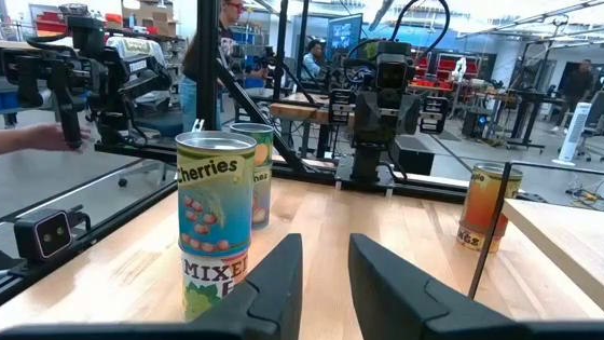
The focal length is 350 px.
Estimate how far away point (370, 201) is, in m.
0.694
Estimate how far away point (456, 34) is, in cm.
503.0
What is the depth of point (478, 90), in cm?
508.2
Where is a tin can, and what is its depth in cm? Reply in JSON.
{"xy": [215, 151], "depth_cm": 27.0}
